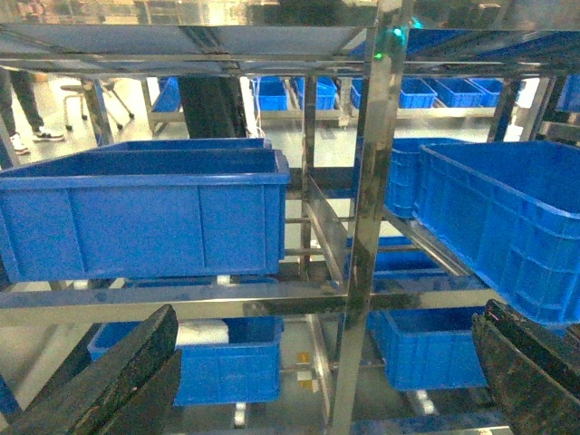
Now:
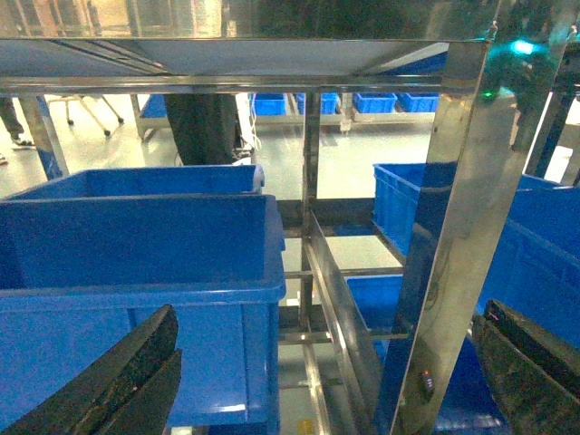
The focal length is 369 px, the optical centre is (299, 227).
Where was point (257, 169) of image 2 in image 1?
[266, 140]
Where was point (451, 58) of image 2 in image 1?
[366, 35]
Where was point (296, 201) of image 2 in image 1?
[297, 169]
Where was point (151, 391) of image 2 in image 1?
on the gripper
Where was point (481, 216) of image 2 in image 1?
[384, 111]
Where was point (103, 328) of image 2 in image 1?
[180, 202]
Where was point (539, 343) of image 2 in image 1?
on the gripper
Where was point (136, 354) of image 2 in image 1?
on the gripper
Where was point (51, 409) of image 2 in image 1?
on the gripper
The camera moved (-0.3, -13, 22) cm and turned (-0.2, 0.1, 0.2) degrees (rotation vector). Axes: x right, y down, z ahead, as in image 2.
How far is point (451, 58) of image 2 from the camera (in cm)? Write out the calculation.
Match in image 1: (366, 35)
Lens distortion: small
Corrected for the turn = (366, 35) rotated by (0.2, -0.1, -0.2) degrees = (365, 33)
Disparity in x = 365 − 451 = -86 px
Pixels from centre = 365 − 299 = 66 px
Depth = (focal length × move right − pixels from centre × move ahead) / disparity = (369 × (-0.3) − 66 × 22) / (-86) = (-110.7 − 1452) / (-86) = -1562.7 / (-86) = 18.2 cm
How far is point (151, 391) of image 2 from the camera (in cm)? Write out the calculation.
Match in image 1: it moves with the camera, so can't triangulate
Depth ≈ 8.5 cm
